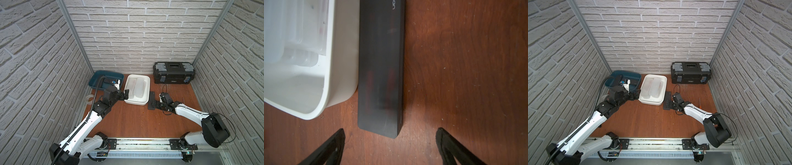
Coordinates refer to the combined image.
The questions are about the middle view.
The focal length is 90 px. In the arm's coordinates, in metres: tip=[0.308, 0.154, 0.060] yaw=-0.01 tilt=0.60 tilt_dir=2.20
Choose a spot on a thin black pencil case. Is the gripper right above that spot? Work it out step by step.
Thin black pencil case: pixel (380, 68)
Going straight down, the gripper lands at: (399, 122)
Offset right in the picture ≈ -0.030 m
Offset up in the picture ≈ 0.067 m
Picture right, in the arm's axes = (cos(yaw), sin(yaw)) = (cos(-0.01), sin(-0.01)) = (1.000, -0.010)
Picture up, in the arm's axes = (-sin(yaw), cos(yaw)) = (0.010, 1.000)
Move = offset right · picture right + offset up · picture up = -0.030 · (1.000, -0.010) + 0.067 · (0.010, 1.000) = (-0.029, 0.067) m
Target = tip + move = (0.308, 0.154) + (-0.029, 0.067) = (0.279, 0.221) m
Distance to move = √((-0.029)² + 0.067²) = 0.073 m
Lined up (within 0.02 m)? 0.073 ≥ 0.02, so no
